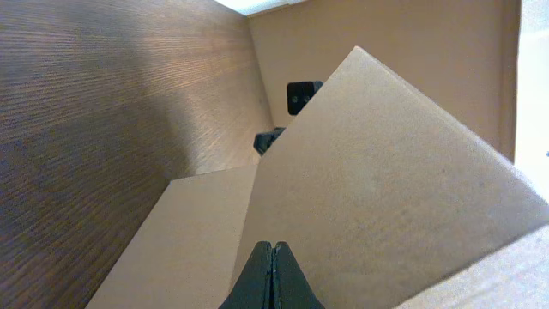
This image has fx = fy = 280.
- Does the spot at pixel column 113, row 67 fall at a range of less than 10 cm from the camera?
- No
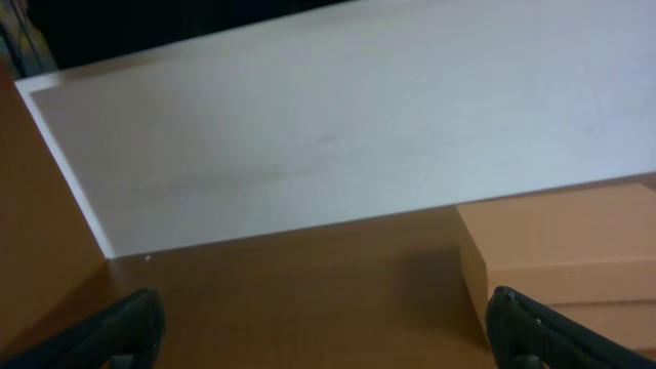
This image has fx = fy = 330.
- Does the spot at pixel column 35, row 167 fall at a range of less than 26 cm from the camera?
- No
